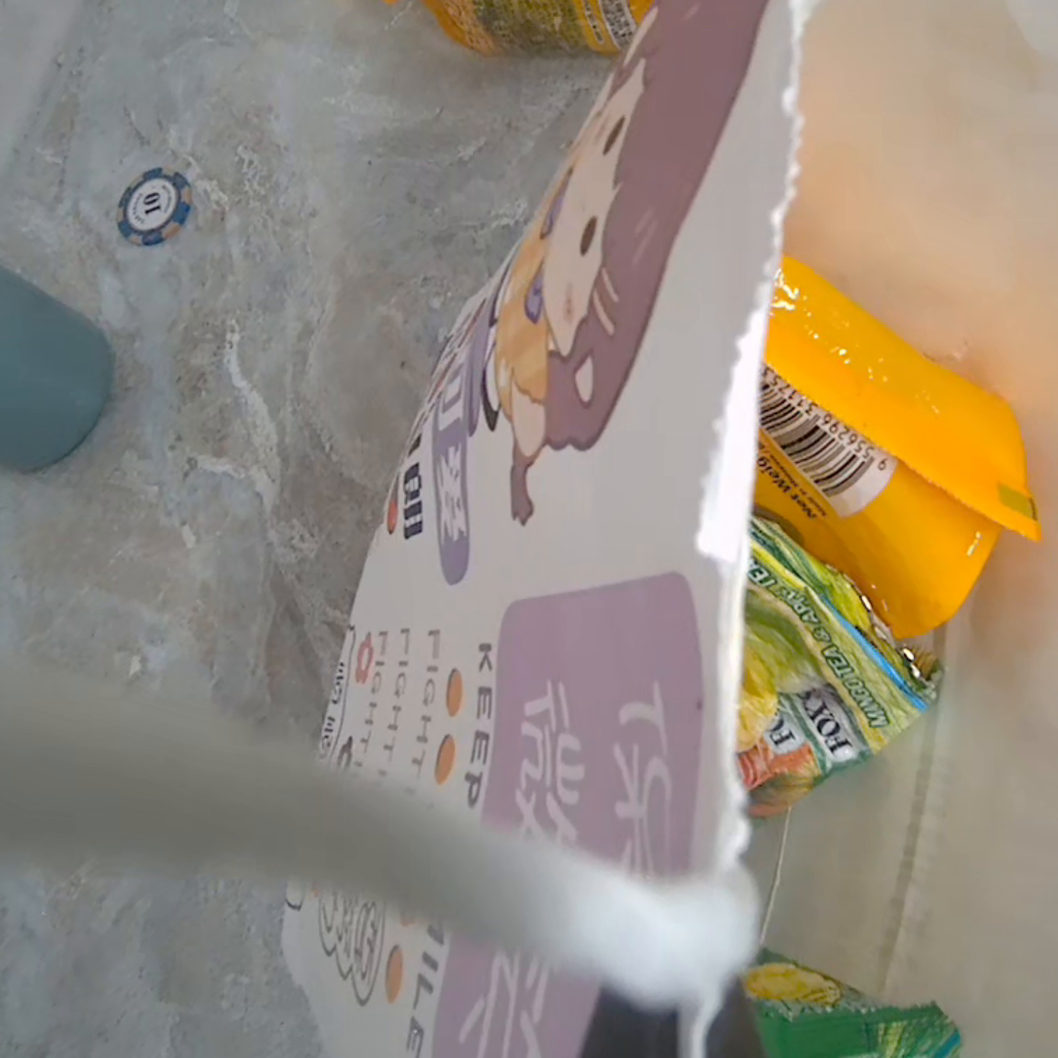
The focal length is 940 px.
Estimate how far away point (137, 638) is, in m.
0.403
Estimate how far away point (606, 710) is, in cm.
9.1
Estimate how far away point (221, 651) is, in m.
0.394
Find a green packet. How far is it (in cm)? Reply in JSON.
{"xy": [875, 1054], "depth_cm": 26.8}
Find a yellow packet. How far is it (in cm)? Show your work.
Pixel: (893, 459)
Edges: (791, 528), (942, 366)
Apparent size = √((942 - 791)² + (528 - 366)²) = 221 px
Actual size ≈ 6.2 cm
Distance = focal length · actual size / apparent size = 940 · 6.2 / 221 = 26.4 cm
